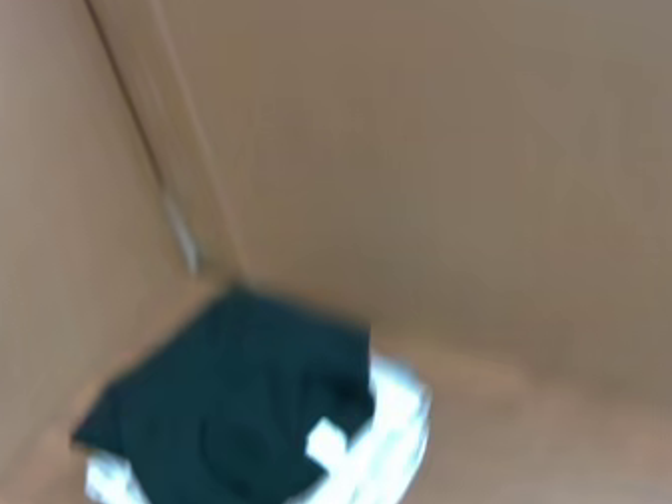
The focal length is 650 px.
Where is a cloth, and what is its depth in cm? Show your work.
Location: (208, 417)
Edges: (141, 491), (348, 325)
Size in the image = √((348 − 141)² + (491 − 325)²) = 265 px
True size ≈ 25.4 cm
Distance from the camera = focal length × true size ÷ size in the image = 650 × 25.4 ÷ 265 = 62.3 cm
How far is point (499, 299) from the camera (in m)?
0.715
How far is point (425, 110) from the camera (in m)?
0.561
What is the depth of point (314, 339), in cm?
65.5
